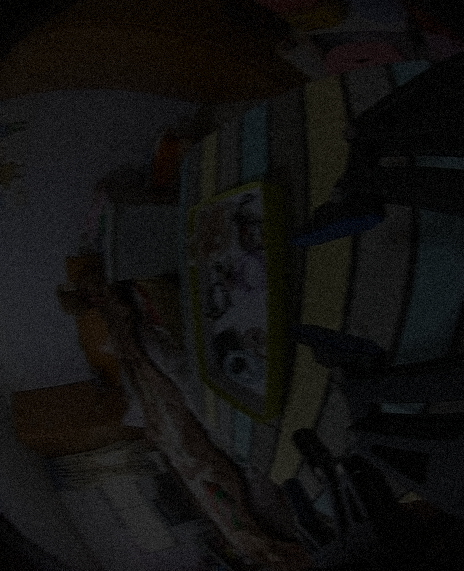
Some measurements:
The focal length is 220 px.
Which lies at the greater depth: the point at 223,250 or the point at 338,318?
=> The point at 223,250.
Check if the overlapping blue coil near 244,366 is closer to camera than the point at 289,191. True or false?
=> False.
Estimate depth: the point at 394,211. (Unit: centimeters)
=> 13.3 centimeters.
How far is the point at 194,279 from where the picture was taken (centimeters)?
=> 32.5 centimeters.
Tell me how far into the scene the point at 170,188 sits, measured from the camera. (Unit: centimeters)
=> 100.8 centimeters.
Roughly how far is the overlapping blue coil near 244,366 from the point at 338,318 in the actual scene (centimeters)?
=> 16.2 centimeters.
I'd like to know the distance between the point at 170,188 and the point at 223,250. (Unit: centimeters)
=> 91.2 centimeters.
